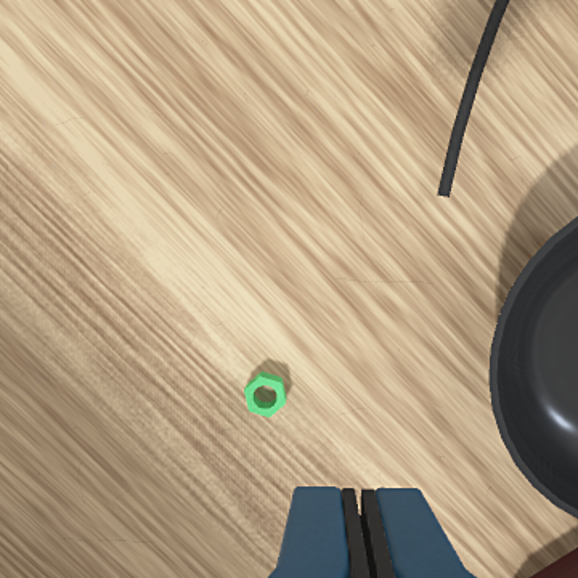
Centering the tool tip on the nut calls for a sideways translation of 26 millimeters left.
Relative to the end effector, the spot at pixel (45,567) falls on the left.
Relative to the camera, the nut sits at a depth of 253 millimeters.
